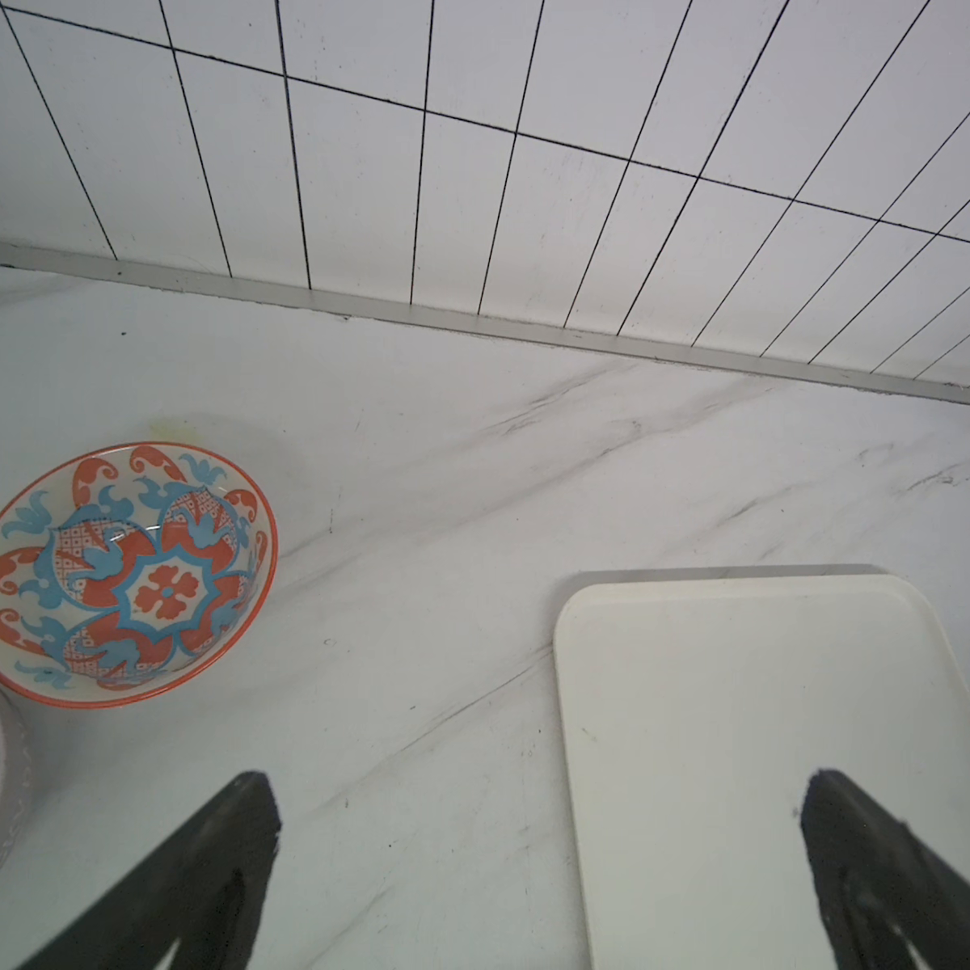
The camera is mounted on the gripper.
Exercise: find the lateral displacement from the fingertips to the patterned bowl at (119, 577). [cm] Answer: 21.0 to the left
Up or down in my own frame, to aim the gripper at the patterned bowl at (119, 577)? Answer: down
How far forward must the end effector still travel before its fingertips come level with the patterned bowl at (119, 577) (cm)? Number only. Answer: 16.8
